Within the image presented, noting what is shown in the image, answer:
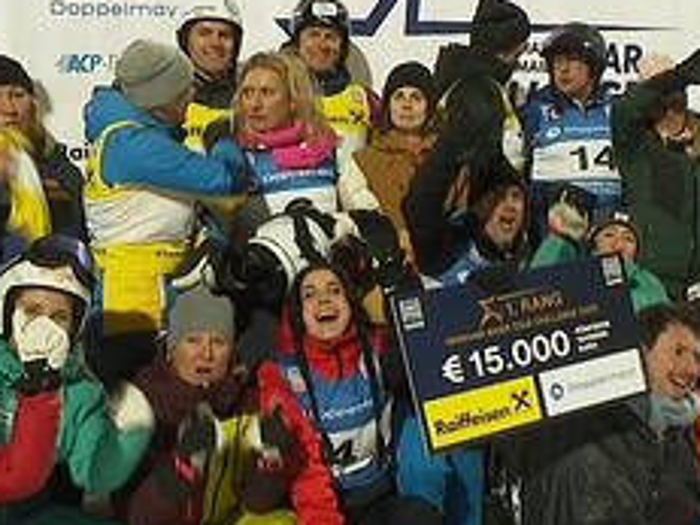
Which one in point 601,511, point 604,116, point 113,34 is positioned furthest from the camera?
point 113,34

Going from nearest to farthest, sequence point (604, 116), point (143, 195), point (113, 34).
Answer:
point (143, 195) → point (604, 116) → point (113, 34)

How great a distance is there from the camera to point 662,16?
7.50 m

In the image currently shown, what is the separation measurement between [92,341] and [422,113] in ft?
4.87

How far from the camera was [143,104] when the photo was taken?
170 inches

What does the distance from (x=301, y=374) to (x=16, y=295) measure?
0.91m

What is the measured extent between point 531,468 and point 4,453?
140 centimetres

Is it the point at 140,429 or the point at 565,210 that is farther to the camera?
the point at 565,210

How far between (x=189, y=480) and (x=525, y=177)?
2119mm

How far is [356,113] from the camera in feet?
17.6

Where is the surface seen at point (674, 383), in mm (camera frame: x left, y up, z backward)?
(-942, -354, -3624)

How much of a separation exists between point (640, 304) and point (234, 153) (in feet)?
4.76

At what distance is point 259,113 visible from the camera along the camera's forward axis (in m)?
4.67

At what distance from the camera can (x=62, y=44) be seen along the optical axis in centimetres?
628

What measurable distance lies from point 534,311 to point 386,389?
69cm

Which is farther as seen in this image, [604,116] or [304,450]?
[604,116]

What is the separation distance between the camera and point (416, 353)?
11.6 feet

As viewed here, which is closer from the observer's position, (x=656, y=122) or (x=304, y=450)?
(x=304, y=450)

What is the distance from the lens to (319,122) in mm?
4776

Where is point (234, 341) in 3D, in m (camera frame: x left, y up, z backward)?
(0.34, -0.24, -3.97)

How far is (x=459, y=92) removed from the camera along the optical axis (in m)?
4.47

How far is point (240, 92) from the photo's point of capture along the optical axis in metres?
4.68

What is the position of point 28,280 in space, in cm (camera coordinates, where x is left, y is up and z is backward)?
(77, -5, -336)
